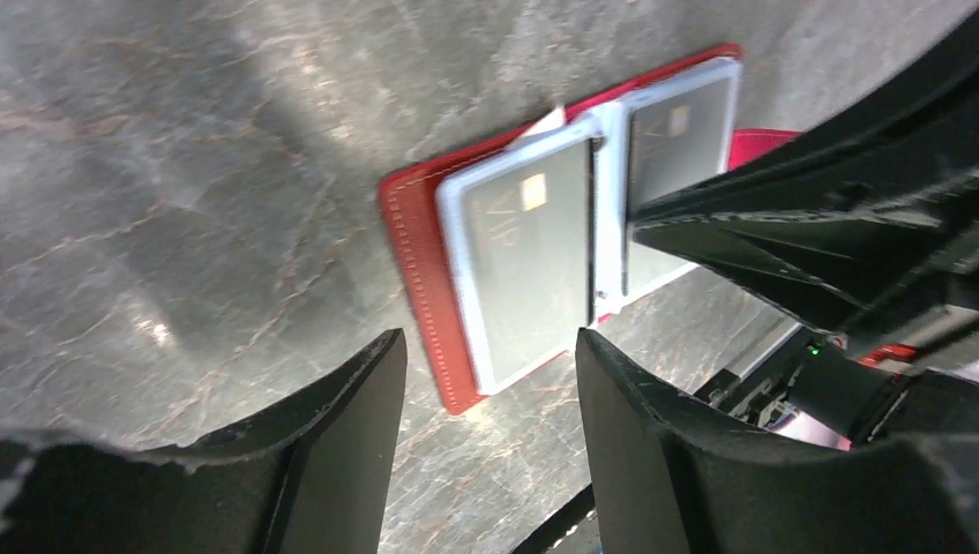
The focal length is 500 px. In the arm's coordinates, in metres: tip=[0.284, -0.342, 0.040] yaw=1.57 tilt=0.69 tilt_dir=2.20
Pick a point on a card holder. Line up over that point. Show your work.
Card holder: at (416, 264)
Spot straight below the gripper: (441, 297)
Error right in the image ≈ -0.009 m
Error up in the image ≈ 0.016 m
Image right, in the arm's axes = (cos(yaw), sin(yaw)) = (cos(1.57), sin(1.57)) = (0.001, 1.000)
Image up, in the arm's axes = (-sin(yaw), cos(yaw)) = (-1.000, 0.001)
Move = error right × image right + error up × image up = -0.009 × (0.001, 1.000) + 0.016 × (-1.000, 0.001) = (-0.016, -0.009) m
Goal = tip + move = (0.284, -0.342) + (-0.016, -0.009) = (0.268, -0.351) m
Distance to move = √((-0.016)² + (-0.009)²) = 0.018 m
Lined up before moving (within 0.02 m)? 0.018 < 0.02, so yes
